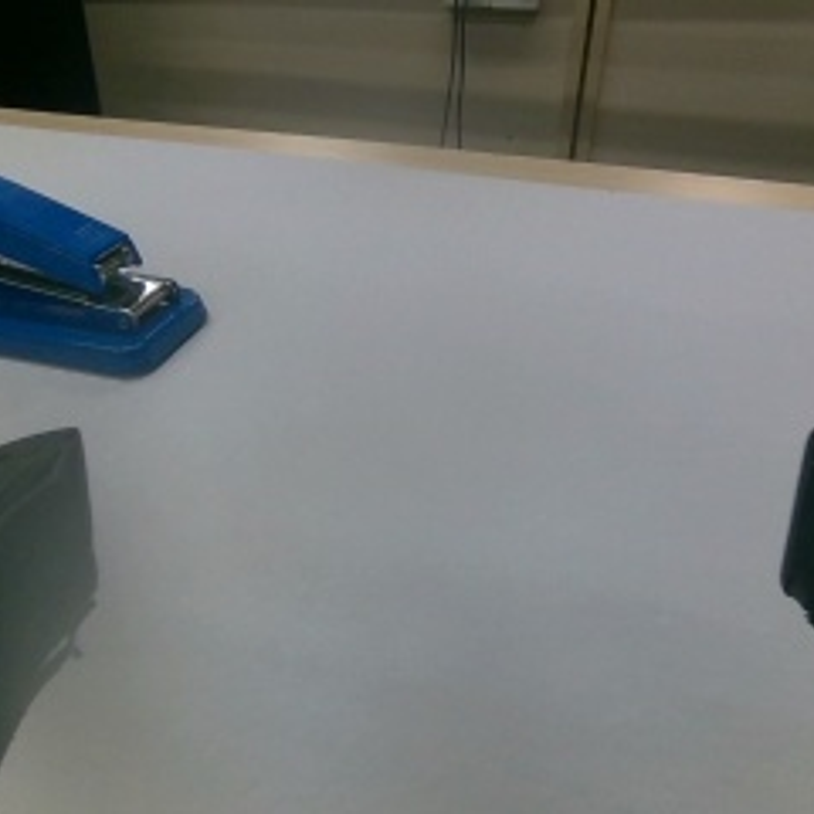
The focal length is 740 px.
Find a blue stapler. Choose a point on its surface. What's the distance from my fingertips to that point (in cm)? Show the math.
Where the fingertips would meet: at (426, 449), depth ~ 11.2 cm
Blue stapler: at (11, 279), depth ~ 26.3 cm
Ahead = object depth - fingertip depth = 26.3 - 11.2 = 15.1 cm
Right of the fingertips ~ -13.6 cm
Down from the fingertips ~ -5.2 cm
Distance = sqrt(ahead**2 + right**2 + down**2) = sqrt(15.1**2 + (-13.6)**2 + (-5.2)**2) = 21.0 cm
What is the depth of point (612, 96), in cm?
136.6
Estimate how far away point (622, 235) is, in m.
0.33
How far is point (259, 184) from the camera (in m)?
0.39
